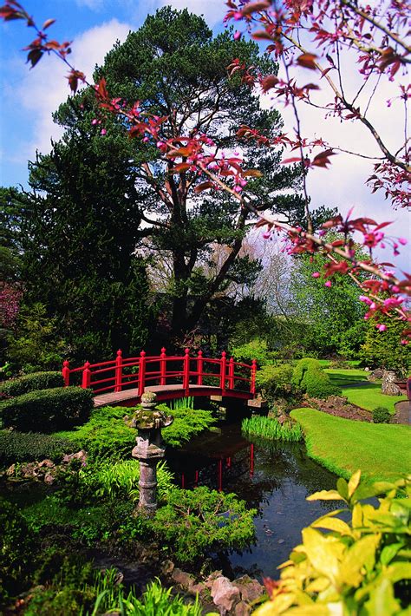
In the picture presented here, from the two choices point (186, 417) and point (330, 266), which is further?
point (186, 417)

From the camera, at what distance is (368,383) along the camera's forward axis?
21.7 metres

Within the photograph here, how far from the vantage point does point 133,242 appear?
15.8 meters

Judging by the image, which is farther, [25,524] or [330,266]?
[25,524]

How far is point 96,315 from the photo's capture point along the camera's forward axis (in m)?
13.6

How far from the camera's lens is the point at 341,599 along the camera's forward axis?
1426 millimetres

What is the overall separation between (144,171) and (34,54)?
648 inches

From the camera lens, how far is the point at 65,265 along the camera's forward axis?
13.8 meters

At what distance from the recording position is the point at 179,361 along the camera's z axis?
16.7m

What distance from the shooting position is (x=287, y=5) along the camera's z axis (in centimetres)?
332

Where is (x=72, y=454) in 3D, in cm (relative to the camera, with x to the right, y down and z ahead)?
(-240, 264, 826)

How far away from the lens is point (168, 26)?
15367 millimetres

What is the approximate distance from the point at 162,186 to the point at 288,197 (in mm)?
4915

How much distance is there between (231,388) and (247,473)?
5452mm

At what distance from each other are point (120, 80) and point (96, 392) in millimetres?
10518

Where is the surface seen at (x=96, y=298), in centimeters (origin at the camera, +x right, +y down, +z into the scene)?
(-318, -29, 1336)

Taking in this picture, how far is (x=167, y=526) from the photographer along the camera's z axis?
595 centimetres

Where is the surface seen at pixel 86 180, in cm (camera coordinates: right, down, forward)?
(-374, -401, 1436)

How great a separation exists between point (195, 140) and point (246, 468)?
907 centimetres

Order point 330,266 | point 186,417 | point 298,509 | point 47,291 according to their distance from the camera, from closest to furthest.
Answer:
1. point 330,266
2. point 298,509
3. point 186,417
4. point 47,291

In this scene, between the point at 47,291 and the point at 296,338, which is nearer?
the point at 47,291

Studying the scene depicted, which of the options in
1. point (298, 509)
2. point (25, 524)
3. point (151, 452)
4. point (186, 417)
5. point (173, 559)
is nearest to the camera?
point (25, 524)

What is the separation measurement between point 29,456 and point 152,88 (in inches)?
450
